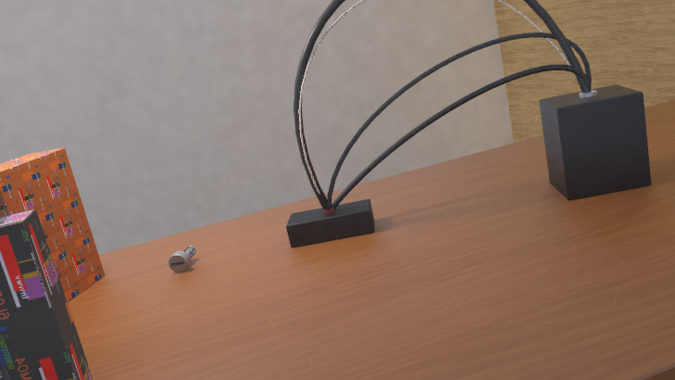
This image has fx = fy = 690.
the bolt at (181, 259) camera range = 1037 millimeters
range to point (614, 143) = 964 millimeters
camera range to point (87, 226) = 1087 millimeters
depth diff point (360, 133) - point (407, 344) = 340 millimeters
depth to point (654, 111) = 1435 millimeters
